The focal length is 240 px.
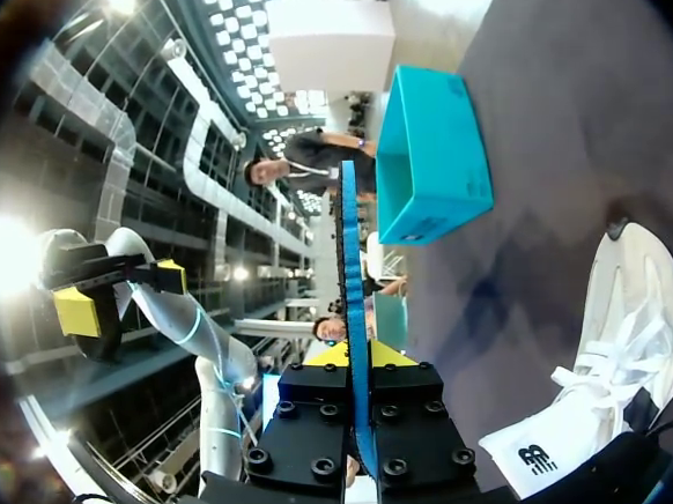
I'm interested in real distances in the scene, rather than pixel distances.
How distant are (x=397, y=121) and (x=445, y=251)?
1.148 feet

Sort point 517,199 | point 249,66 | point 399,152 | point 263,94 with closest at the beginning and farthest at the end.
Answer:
point 517,199 → point 399,152 → point 249,66 → point 263,94

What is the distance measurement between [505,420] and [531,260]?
9.63 inches

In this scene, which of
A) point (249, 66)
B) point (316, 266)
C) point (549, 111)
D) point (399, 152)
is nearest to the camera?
point (549, 111)

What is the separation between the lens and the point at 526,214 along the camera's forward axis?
24.2 cm

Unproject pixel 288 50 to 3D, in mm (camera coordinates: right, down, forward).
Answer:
(-1166, -4271, 3804)

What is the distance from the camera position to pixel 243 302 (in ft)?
23.451

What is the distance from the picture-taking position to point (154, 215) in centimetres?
414.1

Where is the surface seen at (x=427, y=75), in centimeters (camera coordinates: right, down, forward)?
(16.5, -34.2, 35.5)

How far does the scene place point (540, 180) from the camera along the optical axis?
0.680 ft

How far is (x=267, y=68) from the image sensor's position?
4.816 meters

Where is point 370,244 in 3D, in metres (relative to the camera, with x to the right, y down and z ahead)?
(0.328, -0.073, 2.332)

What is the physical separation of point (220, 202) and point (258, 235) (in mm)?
1983

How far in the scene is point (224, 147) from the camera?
20.079 feet

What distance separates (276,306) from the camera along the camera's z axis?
7952mm

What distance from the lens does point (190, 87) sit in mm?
3837

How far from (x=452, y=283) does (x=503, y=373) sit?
0.246m

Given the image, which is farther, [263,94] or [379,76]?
[263,94]

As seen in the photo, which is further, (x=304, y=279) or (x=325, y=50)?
(x=304, y=279)

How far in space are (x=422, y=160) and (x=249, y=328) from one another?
7317 mm

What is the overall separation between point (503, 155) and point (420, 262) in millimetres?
481

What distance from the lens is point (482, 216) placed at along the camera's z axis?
0.357m

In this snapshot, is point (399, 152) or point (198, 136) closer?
point (399, 152)
